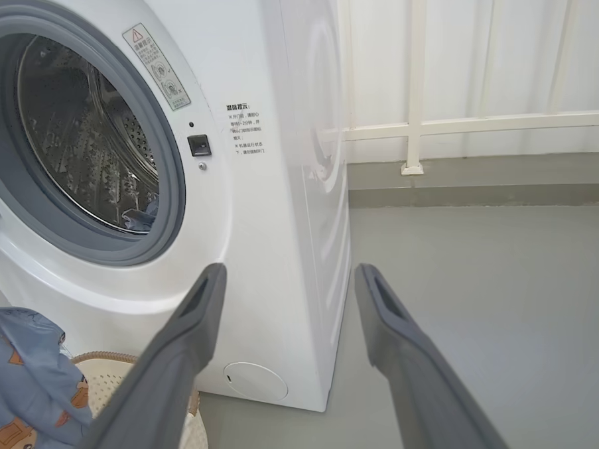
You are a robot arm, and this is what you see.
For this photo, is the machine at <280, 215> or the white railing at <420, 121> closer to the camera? machine
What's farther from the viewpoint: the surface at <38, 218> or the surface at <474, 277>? surface at <474, 277>
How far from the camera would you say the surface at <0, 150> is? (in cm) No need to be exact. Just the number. 43
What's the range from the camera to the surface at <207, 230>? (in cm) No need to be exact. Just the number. 39
